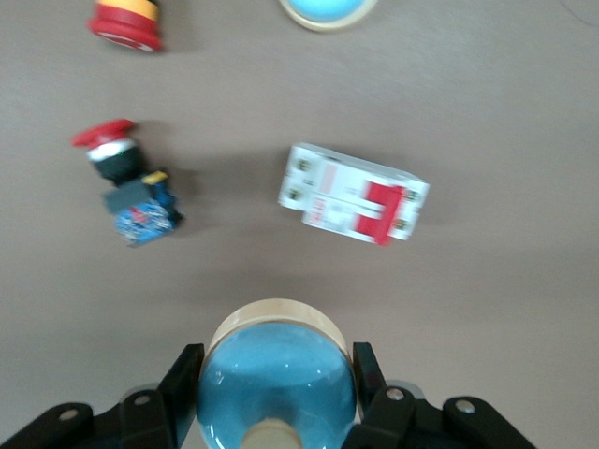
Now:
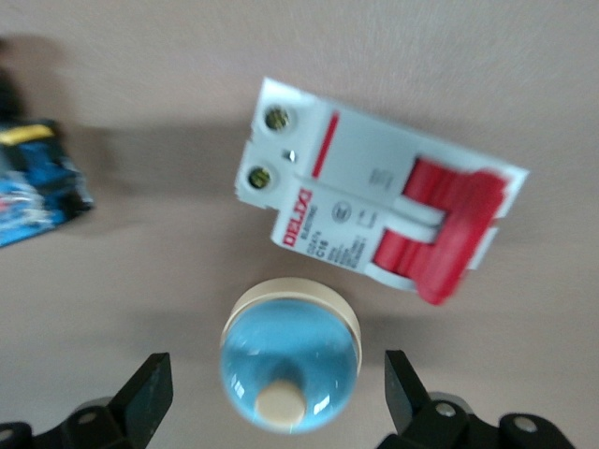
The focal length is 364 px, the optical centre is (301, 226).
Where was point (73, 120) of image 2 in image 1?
[174, 166]
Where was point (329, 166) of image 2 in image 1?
[330, 187]
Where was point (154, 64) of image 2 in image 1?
[224, 131]
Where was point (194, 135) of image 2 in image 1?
[248, 170]
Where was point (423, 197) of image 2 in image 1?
[372, 198]
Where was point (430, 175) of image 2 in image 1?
[373, 188]
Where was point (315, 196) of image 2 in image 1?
[324, 201]
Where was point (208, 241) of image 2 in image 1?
[257, 235]
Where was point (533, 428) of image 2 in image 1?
on the gripper
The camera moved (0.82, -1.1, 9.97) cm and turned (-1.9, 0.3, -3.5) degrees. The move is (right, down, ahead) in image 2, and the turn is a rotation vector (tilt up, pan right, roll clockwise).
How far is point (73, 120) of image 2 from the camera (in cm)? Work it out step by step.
Match in image 1: (174, 166)
Lens distortion: small
Without the rotation = (174, 166) rotated by (1.9, -0.3, 3.5) degrees = (175, 146)
Parallax in x = 175 - 73 = 102 px
Pixels from centre = 175 - 301 = -126 px
Depth = (focal length * move right - pixels from centre * move ahead) / parallax = (364 * 0.82 - (-126) * 9.97) / 102 = (298.48 - (-1256.22)) / 102 = 1554.7 / 102 = 15.2 cm
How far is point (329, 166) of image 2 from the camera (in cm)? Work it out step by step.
Match in image 1: (330, 187)
Lens distortion: small
Without the rotation = (330, 187) rotated by (1.9, -0.3, 3.5) degrees = (331, 177)
Parallax in y = 177 - 166 = 11 px
Pixels from centre = 177 - 226 = -49 px
Depth = (focal length * move down - pixels from centre * move ahead) / parallax = (364 * (-1.1) - (-49) * 9.97) / 11 = (-400.4 - (-488.53)) / 11 = 88.13 / 11 = 8.0 cm
